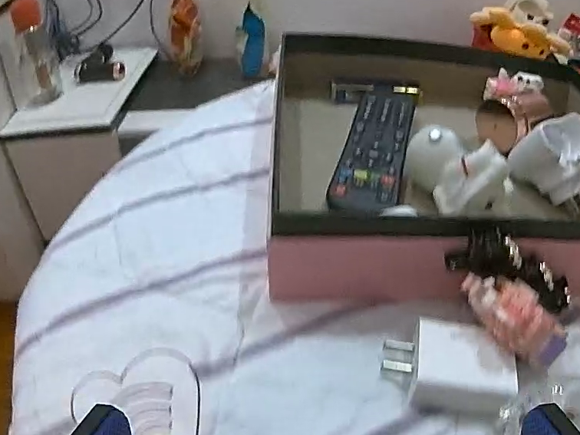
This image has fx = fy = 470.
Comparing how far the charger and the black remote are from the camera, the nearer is the charger.
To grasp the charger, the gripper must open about 1.7 inches.
